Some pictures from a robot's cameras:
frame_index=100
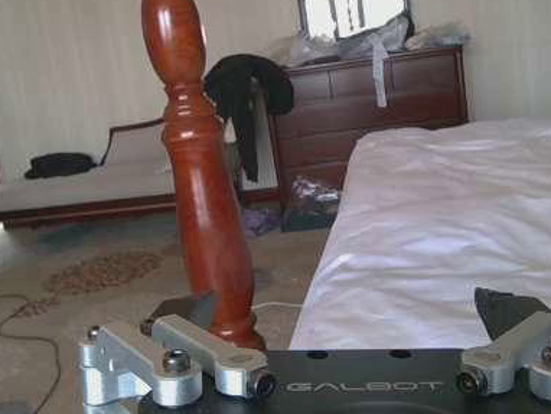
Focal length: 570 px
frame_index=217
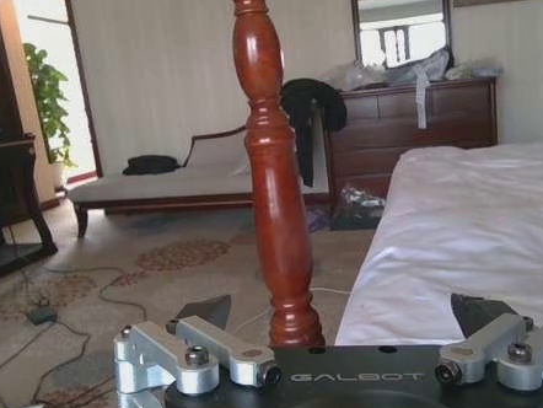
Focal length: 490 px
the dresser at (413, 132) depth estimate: 3.2 m
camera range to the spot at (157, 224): 4.0 m
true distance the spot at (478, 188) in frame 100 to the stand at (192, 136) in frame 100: 0.5 m
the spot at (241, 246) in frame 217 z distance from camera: 3.1 m
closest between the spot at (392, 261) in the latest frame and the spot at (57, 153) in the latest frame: the spot at (392, 261) in the latest frame
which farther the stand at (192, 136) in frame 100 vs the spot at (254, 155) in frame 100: the spot at (254, 155) in frame 100
